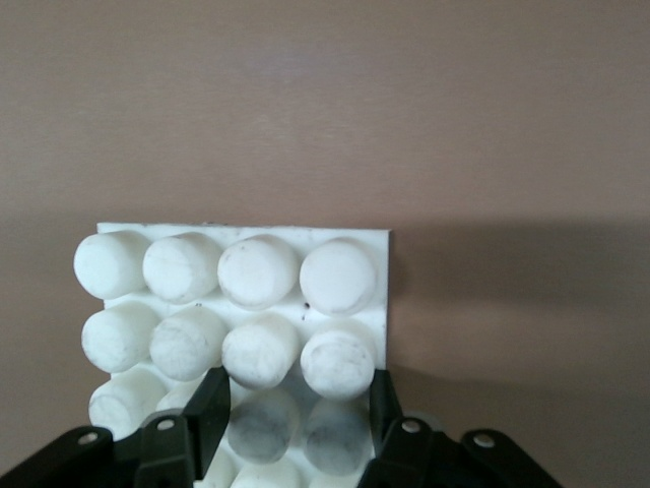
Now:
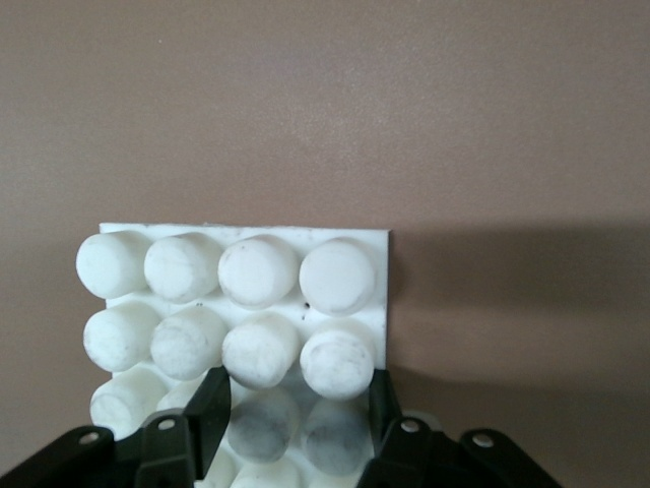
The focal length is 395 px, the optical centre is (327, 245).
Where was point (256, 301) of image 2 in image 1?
moved
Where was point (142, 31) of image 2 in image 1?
out of view
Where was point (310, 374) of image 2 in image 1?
moved
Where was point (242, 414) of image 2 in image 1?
moved
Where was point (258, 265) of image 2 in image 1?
moved
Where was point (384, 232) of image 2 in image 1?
moved
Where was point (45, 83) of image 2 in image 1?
out of view
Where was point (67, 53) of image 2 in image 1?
out of view
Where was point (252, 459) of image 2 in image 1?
moved
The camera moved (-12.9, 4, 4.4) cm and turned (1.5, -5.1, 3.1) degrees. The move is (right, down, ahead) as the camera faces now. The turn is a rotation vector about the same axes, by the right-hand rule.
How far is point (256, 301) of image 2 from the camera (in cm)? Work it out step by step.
Same point in image 1: it moved, so can't triangulate
Depth ≈ 14.4 cm
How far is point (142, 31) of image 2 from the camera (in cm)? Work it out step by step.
Same point in image 1: out of view, so can't triangulate
Depth ≈ 17.4 cm
